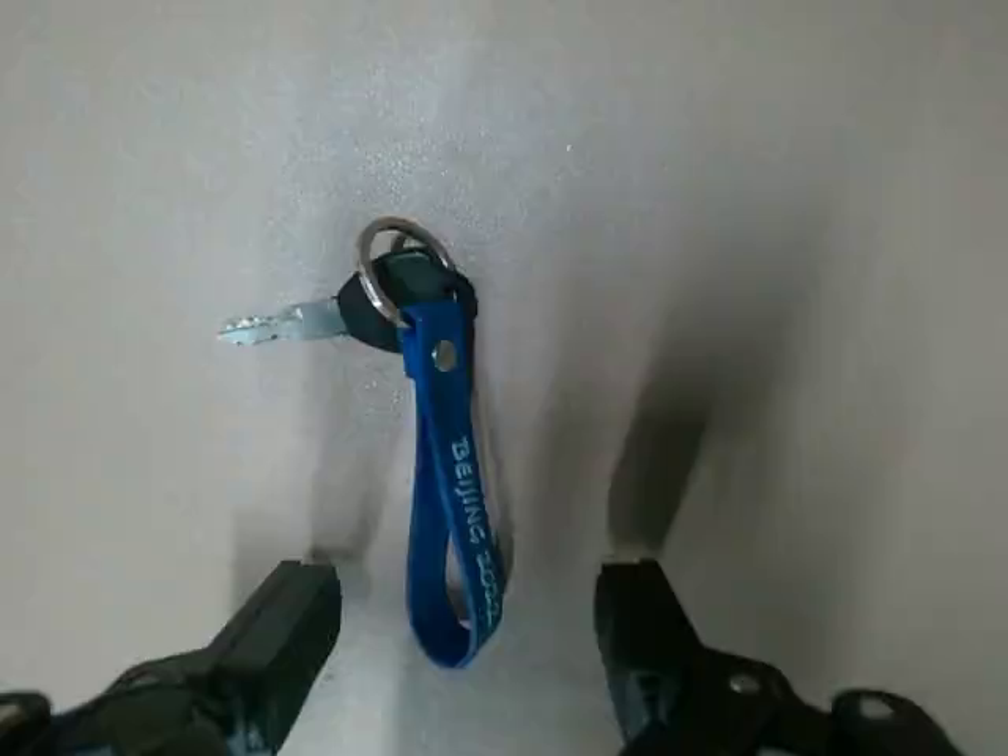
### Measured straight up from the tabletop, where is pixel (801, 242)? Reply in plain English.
Measured up from the tabletop, pixel (801, 242) is at 0.0 cm.

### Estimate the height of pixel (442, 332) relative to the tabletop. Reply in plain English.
Measured up from the tabletop, pixel (442, 332) is at 1.9 cm.

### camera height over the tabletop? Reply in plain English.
The lens's height over the tabletop is 16.2 cm.

